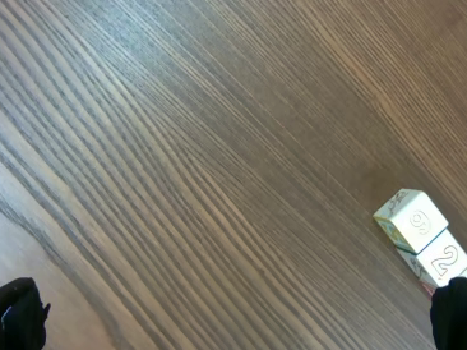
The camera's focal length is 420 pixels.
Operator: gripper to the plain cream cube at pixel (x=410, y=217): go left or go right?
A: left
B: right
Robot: B
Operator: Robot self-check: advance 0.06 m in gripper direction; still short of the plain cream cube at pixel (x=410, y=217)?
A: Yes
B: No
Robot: A
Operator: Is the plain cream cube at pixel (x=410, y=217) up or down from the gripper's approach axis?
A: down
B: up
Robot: A
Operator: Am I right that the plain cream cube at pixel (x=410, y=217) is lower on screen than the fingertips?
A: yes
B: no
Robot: B
